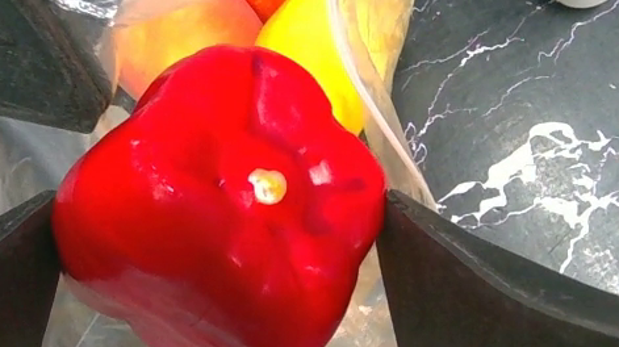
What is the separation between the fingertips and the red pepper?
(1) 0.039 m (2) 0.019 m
(1) 0.039 m
